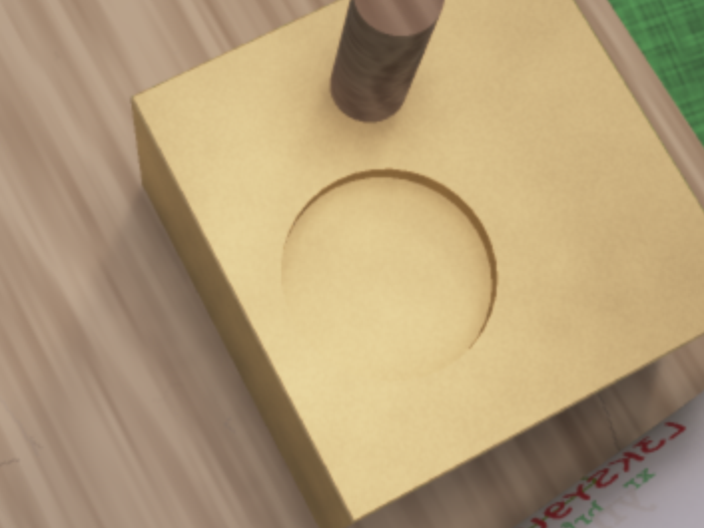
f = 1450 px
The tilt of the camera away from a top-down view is 14°.
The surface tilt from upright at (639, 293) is 90°.
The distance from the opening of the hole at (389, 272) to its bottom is 6 mm.
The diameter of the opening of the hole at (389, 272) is 41 mm.
